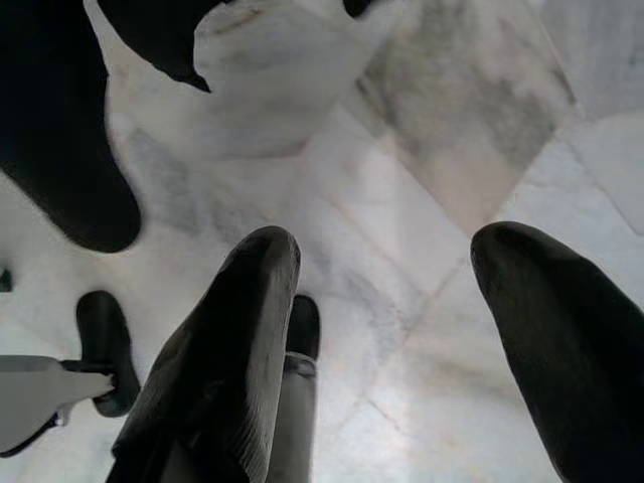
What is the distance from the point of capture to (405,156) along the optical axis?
0.639m

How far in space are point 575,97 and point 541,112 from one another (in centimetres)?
6.1

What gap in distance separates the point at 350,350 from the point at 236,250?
57.2 cm

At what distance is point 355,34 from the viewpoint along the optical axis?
2.115 ft

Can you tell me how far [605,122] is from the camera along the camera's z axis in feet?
2.135

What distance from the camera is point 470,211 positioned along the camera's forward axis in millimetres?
639

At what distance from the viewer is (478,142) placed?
0.643 m

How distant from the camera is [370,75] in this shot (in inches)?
25.31

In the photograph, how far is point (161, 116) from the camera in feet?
2.097

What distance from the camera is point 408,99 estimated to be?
0.642m

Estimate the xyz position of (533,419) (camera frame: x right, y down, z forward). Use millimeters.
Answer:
(40, 34, 76)

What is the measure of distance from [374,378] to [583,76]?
588mm

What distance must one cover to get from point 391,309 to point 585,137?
41.7 cm

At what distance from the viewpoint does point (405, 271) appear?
0.633 metres

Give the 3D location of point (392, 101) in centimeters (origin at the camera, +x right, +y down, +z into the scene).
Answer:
(11.0, -21.8, 64.2)

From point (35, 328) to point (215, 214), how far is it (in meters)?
0.329

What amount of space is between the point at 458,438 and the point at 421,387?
0.319 feet

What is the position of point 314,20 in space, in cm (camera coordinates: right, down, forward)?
(-1.4, -35.0, 64.6)
